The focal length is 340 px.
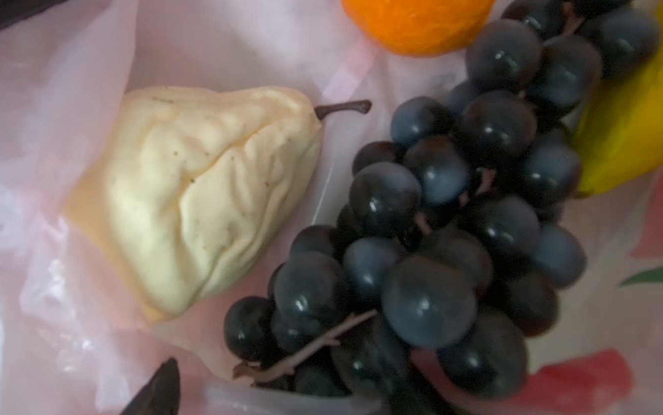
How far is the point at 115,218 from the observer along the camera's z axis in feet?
0.27

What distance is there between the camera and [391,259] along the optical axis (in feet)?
0.30

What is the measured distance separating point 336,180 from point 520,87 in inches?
2.54

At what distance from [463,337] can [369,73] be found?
91 millimetres

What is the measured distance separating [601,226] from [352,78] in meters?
0.10

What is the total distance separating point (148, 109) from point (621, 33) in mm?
137

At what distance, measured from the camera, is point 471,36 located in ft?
0.38

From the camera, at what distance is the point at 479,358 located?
0.284 feet

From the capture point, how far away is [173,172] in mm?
87

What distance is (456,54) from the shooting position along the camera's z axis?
131 mm

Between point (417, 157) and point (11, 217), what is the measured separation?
0.346 ft

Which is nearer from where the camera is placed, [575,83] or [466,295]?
[466,295]

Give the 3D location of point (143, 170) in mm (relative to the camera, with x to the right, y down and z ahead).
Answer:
(-51, -9, 85)

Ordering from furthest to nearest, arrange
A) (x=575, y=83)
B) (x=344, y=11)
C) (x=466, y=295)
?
(x=344, y=11) → (x=575, y=83) → (x=466, y=295)

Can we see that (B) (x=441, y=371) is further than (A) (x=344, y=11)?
No

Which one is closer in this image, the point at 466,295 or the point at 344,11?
the point at 466,295

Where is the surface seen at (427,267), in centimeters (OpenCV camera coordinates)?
(2.1, 1.3, 8.3)

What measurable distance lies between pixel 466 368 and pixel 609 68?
0.09m

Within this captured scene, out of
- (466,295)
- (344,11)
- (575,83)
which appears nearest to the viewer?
(466,295)

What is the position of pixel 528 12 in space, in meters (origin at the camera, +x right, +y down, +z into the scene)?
(0.061, -0.058, 0.112)

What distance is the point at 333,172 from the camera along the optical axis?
0.13m

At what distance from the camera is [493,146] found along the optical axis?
0.10 m

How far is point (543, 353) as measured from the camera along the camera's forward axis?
13.5 centimetres
